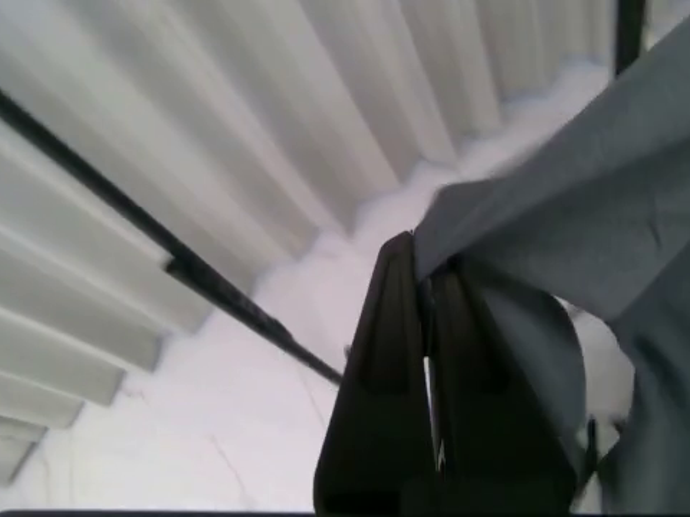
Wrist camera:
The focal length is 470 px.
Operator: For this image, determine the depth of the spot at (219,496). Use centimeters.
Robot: roughly 121.1 cm
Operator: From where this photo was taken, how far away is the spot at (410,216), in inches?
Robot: roughly 56.2 in
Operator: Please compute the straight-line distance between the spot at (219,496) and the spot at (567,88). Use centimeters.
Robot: roughly 156.8 cm
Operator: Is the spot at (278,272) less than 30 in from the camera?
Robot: no
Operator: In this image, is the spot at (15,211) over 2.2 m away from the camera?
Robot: no
